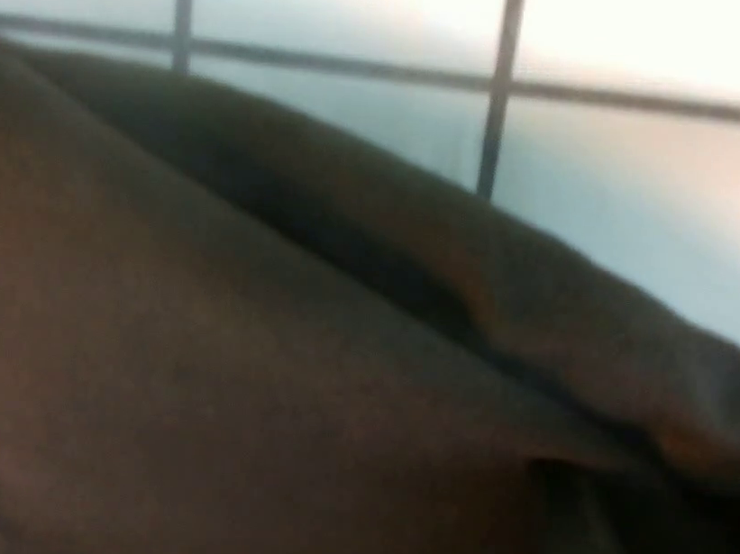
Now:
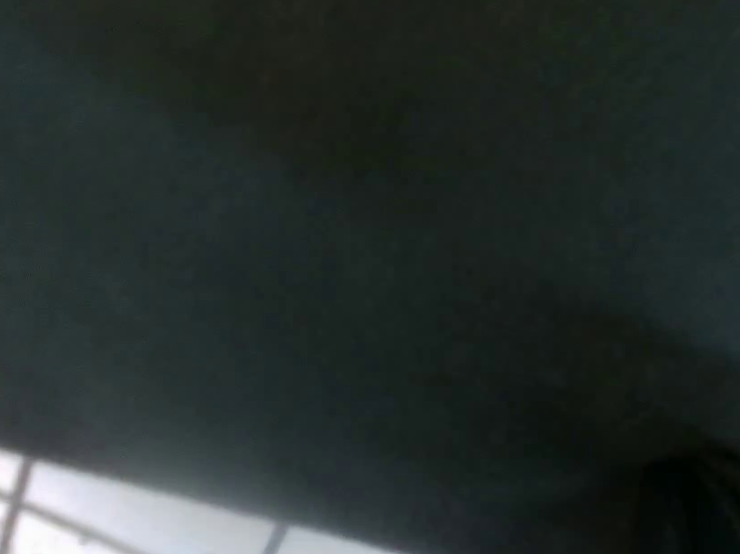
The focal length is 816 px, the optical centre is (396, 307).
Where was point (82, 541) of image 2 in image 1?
out of view
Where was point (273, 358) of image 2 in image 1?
out of view
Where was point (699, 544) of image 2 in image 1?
on the gripper
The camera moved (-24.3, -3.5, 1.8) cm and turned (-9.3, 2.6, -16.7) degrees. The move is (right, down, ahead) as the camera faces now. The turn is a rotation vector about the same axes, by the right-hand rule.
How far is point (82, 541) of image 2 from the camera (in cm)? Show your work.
Match in image 1: out of view, so can't triangulate
Depth by eye ≈ 15.2 cm
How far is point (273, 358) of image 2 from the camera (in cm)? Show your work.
Match in image 1: out of view, so can't triangulate
Depth by eye ≈ 12.4 cm
